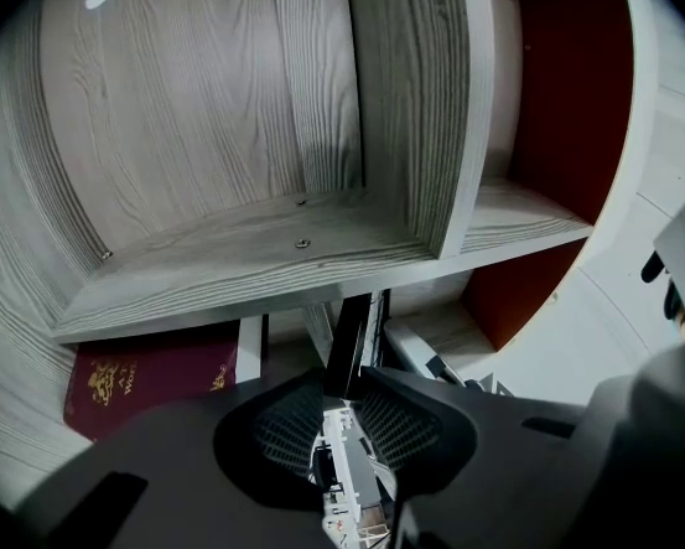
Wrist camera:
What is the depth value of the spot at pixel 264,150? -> 0.133m.
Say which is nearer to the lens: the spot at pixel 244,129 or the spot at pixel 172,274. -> The spot at pixel 172,274.
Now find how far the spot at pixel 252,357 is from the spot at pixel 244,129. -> 0.171m.
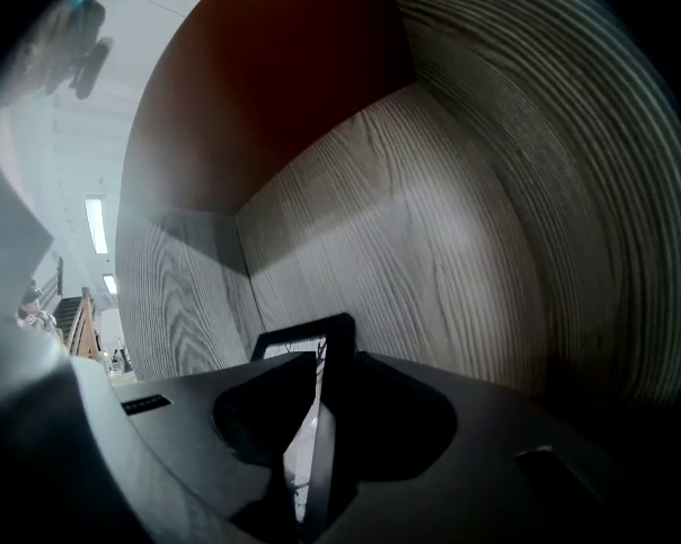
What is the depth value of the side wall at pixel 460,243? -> 0.099m.
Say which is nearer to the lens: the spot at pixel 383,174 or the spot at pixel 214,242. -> The spot at pixel 383,174.
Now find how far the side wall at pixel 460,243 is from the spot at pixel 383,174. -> 0.075m.
